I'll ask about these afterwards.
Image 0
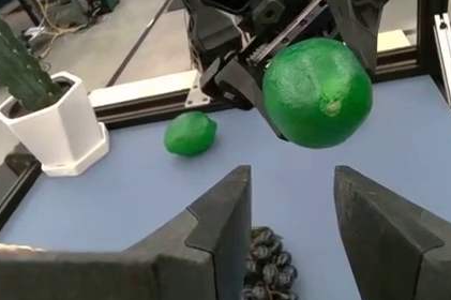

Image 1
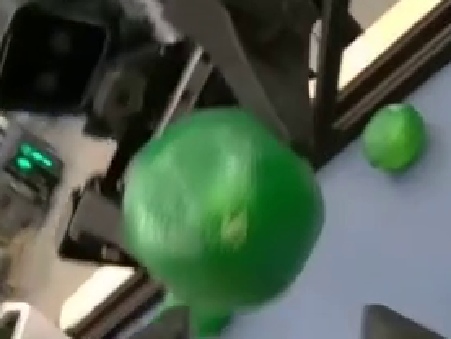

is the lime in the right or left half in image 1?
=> right
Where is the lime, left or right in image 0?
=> right
